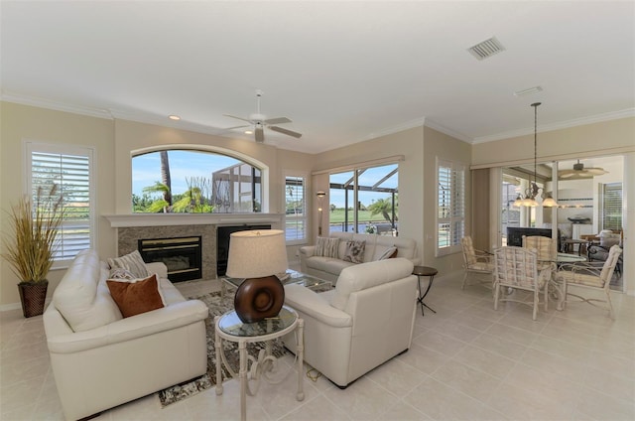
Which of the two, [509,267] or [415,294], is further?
[509,267]

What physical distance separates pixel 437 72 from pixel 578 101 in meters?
2.54

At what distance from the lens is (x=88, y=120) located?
4.30 metres

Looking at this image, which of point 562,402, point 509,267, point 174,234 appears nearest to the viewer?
point 562,402

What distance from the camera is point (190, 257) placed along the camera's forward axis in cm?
530

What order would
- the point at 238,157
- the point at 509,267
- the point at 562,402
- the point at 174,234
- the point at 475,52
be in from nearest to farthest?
the point at 562,402
the point at 475,52
the point at 509,267
the point at 174,234
the point at 238,157

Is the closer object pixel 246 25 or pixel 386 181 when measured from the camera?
pixel 246 25

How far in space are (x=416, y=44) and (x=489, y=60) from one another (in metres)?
0.90

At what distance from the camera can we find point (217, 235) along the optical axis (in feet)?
18.4

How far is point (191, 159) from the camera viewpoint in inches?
219

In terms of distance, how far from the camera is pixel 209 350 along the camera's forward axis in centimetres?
274

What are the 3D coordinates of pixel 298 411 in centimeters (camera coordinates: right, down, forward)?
(-14, 143, 191)

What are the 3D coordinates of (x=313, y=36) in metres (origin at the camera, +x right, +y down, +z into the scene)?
(-0.04, -1.56, 2.40)

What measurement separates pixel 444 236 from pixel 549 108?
103 inches

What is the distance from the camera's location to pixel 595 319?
3.45 m

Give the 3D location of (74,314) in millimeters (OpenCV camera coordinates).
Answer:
(-1652, 706, 1829)

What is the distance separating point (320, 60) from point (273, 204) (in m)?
3.97

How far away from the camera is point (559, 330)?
317 cm

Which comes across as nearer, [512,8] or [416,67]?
[512,8]

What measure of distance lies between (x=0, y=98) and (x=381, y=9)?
5.11m

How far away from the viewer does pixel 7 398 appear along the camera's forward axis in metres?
2.05

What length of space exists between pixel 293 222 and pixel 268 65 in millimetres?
4365

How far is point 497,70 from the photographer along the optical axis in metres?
3.00
